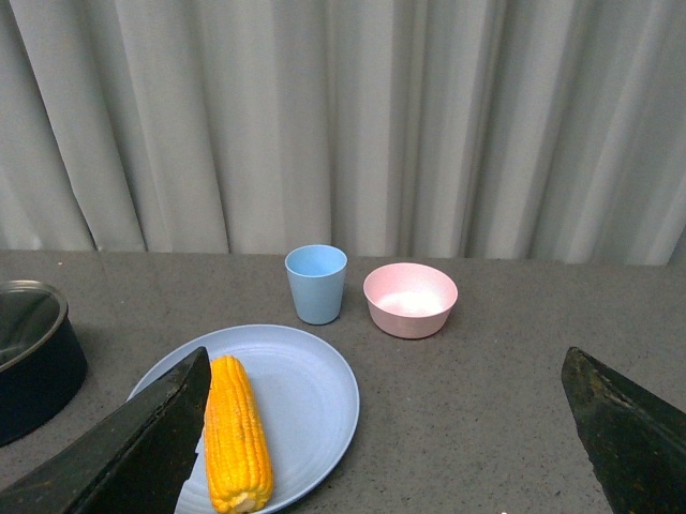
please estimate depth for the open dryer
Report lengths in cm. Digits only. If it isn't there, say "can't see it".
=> can't see it
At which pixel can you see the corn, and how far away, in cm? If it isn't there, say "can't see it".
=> [235, 435], 35.2 cm
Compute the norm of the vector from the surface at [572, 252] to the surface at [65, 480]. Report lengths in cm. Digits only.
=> 76.0
